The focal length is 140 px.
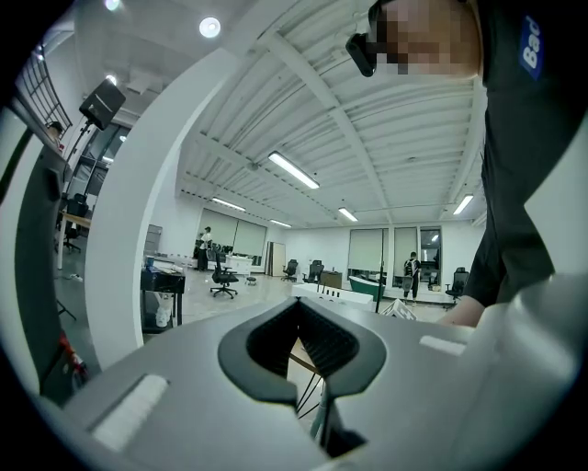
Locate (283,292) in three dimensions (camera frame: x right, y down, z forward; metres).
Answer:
(-0.367, 1.885, 4.025)

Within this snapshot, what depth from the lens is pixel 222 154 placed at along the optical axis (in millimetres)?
2128

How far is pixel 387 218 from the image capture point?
13.778 ft

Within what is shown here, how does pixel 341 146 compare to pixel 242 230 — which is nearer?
pixel 341 146

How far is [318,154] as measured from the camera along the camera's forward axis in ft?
7.171

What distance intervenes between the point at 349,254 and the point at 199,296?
4854 millimetres

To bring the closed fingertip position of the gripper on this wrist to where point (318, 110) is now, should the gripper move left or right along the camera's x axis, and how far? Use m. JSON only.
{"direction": "right", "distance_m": 0.278}

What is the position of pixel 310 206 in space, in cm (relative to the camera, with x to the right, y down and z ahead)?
(43.1, -71.6, 399.5)

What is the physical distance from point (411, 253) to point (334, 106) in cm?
471.5

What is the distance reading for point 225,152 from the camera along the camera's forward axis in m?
2.152

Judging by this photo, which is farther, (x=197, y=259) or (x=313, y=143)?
(x=197, y=259)

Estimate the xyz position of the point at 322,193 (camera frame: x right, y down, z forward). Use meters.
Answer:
(0.713, -0.998, 3.586)

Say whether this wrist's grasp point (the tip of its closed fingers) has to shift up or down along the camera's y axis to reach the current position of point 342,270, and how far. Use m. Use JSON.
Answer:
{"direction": "down", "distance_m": 1.452}

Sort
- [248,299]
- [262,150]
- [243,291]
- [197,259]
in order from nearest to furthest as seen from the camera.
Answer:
[262,150] < [248,299] < [243,291] < [197,259]

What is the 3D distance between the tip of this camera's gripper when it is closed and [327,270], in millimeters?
5407

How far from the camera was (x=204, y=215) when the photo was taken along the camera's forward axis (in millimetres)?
4539

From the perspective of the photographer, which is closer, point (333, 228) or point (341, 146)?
point (341, 146)

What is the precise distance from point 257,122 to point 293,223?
13.275 feet

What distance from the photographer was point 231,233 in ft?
16.614

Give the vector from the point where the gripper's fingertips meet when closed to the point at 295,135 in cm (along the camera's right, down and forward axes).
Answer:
(-0.8, -137.8, 158.9)

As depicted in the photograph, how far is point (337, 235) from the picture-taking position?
5.196 m

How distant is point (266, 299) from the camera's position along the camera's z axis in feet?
10.538

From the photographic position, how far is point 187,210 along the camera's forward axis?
14.362 ft

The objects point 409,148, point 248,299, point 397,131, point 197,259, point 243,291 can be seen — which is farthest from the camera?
point 197,259

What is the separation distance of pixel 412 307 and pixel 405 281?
0.840 m

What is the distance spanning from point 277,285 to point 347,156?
4.526 meters

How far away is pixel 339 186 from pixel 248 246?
400.2cm
